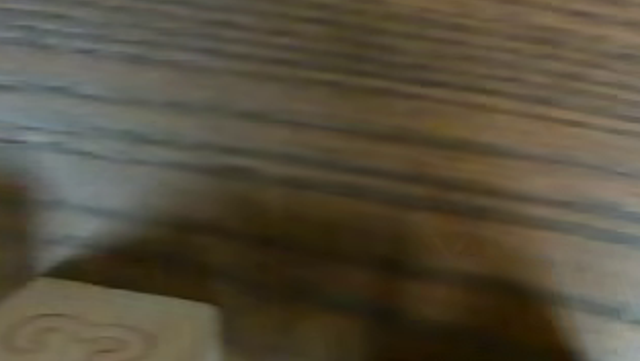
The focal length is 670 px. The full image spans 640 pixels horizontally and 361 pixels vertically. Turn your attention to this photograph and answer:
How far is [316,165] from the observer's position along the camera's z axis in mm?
94

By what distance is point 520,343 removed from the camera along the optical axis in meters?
0.095

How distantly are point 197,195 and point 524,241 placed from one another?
4.7 centimetres

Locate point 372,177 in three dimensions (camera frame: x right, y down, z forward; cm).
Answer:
(0.8, 0.0, 9.2)

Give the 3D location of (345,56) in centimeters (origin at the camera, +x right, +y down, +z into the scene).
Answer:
(0.4, -1.6, 8.8)

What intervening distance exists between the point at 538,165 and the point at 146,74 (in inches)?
2.14

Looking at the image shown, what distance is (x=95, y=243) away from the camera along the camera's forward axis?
104mm

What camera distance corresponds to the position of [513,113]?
86mm

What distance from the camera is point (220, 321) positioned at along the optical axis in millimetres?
104

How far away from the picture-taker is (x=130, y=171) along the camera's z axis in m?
0.100

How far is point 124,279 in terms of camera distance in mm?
105

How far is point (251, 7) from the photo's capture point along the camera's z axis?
89 millimetres

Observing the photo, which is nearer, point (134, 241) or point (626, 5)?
point (626, 5)

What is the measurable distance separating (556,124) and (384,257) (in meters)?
0.030

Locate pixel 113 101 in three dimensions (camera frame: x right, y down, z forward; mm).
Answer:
(-28, -11, 97)

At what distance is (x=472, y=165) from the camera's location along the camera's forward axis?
8.9 cm

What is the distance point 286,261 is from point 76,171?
0.106 ft

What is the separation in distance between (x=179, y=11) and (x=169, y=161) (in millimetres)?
21
